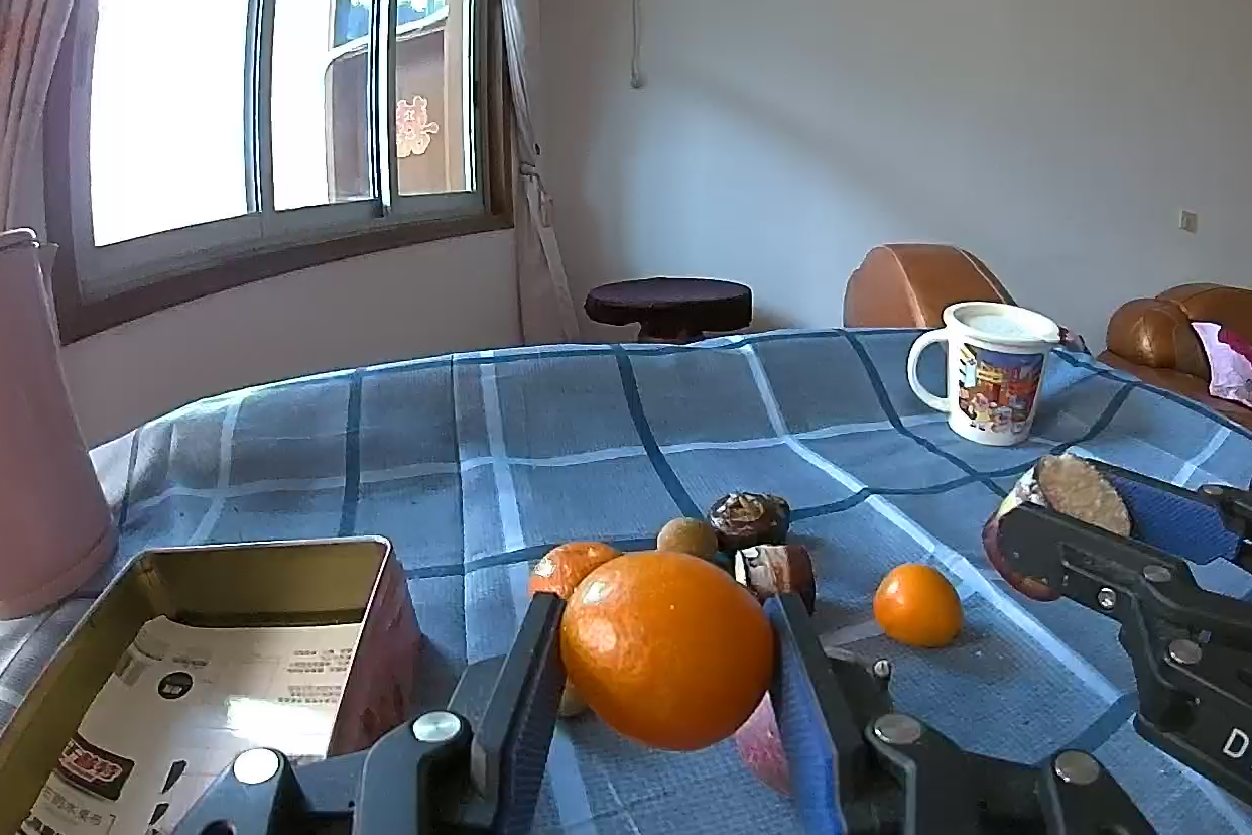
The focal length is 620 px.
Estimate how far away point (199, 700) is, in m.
0.197
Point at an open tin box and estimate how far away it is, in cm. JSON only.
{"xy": [252, 551], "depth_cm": 23.5}
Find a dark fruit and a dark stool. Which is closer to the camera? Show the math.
Dark fruit: at (749, 516), depth ≈ 31.2 cm
Dark stool: at (669, 304), depth ≈ 212.0 cm
Compare the depths: 31.2 < 212.0
Closer to the camera: dark fruit
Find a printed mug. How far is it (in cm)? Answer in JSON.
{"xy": [999, 383], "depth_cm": 42.2}
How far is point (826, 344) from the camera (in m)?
0.516
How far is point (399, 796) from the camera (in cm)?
6.1
